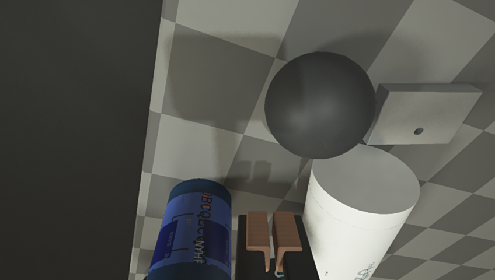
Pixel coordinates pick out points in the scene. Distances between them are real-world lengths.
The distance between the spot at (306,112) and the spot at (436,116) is 0.112m.
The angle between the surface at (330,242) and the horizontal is 42°.
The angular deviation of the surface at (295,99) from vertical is 40°.
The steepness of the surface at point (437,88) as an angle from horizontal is 89°.
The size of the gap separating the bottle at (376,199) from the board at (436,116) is 0.006m.
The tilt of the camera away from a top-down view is 37°.
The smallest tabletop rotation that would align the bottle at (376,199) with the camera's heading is 2°.
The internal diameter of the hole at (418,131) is 0.006m.
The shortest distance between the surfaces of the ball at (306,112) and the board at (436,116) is 0.024m.
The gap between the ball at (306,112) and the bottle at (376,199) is 0.021m.
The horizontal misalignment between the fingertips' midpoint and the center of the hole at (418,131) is 0.112m.
